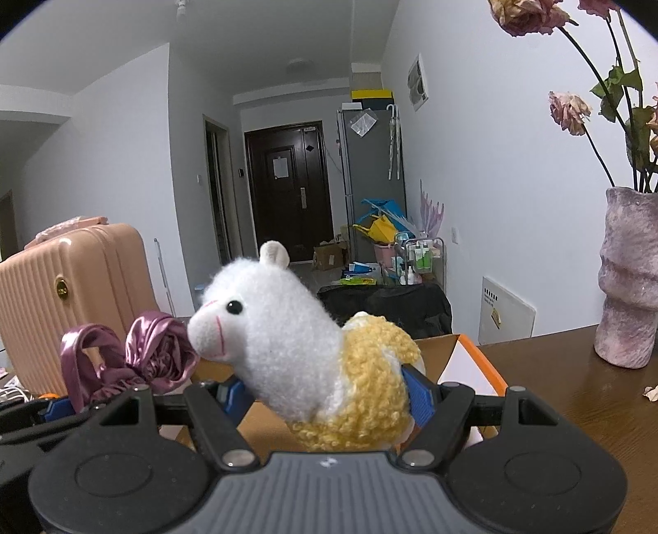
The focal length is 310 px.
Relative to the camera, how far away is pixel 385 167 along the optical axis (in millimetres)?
2594

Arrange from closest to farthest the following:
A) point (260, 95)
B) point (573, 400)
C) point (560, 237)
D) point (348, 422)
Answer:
point (348, 422)
point (573, 400)
point (560, 237)
point (260, 95)

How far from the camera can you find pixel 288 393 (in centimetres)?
10.7

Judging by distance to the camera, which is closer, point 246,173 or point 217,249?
point 217,249

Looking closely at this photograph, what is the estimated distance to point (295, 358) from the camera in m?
0.11

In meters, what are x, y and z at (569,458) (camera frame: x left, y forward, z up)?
(-0.052, 0.044, -0.035)

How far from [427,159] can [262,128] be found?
123.92 inches

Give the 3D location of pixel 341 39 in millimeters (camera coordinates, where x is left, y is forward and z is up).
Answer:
(-116, 2356, 2688)

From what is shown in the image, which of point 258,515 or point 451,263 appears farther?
point 451,263

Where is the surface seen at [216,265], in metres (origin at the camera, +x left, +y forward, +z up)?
(1.249, 3.196, 0.343)

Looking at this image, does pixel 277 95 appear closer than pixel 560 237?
No

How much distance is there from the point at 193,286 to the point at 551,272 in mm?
2705

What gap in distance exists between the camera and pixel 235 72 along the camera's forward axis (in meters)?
2.87

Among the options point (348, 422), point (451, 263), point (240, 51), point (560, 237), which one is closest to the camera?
point (348, 422)

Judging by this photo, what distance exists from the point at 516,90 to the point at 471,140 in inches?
18.09

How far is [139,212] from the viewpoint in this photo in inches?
89.59

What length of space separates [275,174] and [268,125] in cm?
78.5

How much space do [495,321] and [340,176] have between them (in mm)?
3703

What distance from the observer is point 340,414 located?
10.6 centimetres

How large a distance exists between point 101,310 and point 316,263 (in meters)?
3.86

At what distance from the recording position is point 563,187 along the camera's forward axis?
624mm

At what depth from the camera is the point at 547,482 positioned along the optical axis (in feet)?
0.13

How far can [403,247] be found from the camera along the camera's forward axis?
1860 mm
